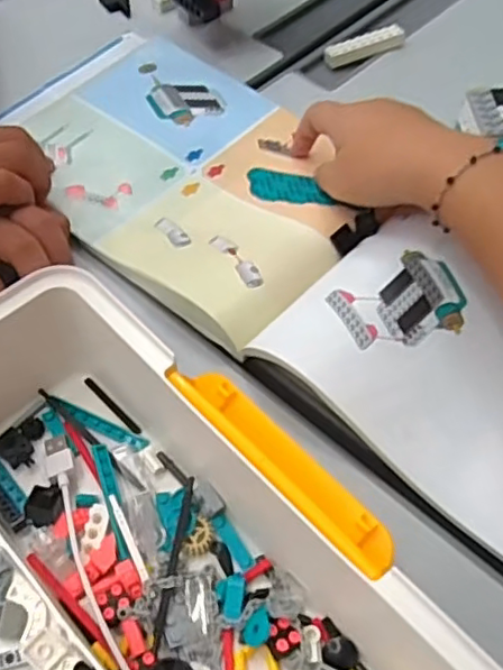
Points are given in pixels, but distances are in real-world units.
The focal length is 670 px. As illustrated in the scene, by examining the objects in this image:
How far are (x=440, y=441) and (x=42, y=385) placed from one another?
222mm

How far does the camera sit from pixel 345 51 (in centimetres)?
59.6

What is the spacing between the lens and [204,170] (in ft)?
1.628

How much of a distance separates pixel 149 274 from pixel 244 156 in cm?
13.6

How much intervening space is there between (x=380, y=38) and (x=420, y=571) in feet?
1.456

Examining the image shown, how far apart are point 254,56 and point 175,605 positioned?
0.453m

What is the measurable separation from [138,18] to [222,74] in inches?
4.78

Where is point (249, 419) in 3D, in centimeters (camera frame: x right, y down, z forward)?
(-0.1, 3.9, 31.1)

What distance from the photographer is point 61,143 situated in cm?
50.8

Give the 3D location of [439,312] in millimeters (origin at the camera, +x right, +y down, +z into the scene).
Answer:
(107, -11, 403)

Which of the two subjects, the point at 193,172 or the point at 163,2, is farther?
the point at 163,2

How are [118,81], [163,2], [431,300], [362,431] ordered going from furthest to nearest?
[163,2] → [118,81] → [431,300] → [362,431]

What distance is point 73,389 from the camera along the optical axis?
374 mm

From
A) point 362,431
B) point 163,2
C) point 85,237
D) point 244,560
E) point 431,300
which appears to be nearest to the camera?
point 244,560

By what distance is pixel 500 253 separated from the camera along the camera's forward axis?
36.1 cm

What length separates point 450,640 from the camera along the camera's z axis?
0.785 feet

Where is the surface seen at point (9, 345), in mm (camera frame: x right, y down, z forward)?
(-135, 6, 369)

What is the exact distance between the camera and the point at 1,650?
0.950 ft

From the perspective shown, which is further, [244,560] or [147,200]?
[147,200]

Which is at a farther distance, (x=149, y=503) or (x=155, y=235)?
(x=155, y=235)

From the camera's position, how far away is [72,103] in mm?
537

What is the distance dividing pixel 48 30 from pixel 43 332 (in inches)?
14.14

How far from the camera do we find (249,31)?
613 millimetres
